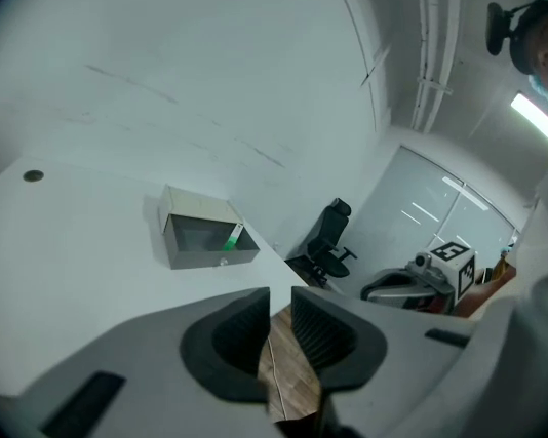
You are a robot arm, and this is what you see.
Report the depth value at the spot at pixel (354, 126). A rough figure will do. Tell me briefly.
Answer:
Approximately 1.1 m.
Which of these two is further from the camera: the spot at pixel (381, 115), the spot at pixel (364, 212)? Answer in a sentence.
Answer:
That would be the spot at pixel (364, 212).
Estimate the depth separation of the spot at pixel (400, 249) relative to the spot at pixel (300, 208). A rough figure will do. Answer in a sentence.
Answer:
The gap is 0.3 m.
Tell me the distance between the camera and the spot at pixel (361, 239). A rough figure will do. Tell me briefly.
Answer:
About 1.9 m from the camera.
